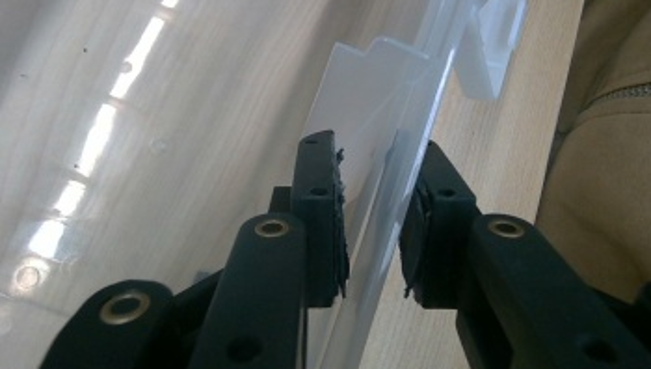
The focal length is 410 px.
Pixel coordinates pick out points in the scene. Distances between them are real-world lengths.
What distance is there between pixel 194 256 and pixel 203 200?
23 mm

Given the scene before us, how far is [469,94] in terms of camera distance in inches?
5.28

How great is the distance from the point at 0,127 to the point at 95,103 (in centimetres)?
3.5

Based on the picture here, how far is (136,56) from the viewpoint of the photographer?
17.3 cm

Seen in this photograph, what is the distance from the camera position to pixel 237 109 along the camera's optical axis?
0.176 metres

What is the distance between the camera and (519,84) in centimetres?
20.3

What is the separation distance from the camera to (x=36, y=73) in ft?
0.543

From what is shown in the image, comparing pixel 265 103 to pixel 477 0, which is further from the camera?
pixel 265 103

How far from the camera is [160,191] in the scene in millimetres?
165

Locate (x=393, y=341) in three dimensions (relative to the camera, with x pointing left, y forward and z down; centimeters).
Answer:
(-2.9, 17.1, 6.6)

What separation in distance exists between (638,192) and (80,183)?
0.222 metres

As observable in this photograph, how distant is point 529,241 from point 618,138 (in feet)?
0.478

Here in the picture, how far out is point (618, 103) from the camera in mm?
178

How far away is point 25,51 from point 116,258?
0.094 meters

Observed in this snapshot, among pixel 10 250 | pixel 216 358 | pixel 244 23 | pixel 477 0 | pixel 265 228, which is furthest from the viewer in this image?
pixel 244 23

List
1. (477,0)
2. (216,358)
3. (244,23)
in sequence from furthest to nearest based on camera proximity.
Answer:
(244,23)
(477,0)
(216,358)

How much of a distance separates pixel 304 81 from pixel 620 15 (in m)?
0.205

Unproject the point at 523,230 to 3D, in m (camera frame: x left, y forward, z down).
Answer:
(-0.033, 0.066, 0.008)

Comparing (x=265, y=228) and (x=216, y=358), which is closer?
(x=216, y=358)

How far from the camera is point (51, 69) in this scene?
0.167 m

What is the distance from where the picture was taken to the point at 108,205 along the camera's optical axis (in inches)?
6.36

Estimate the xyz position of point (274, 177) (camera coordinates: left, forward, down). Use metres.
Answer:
(0.022, 0.174, -0.003)

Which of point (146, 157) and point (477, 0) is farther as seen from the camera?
point (146, 157)
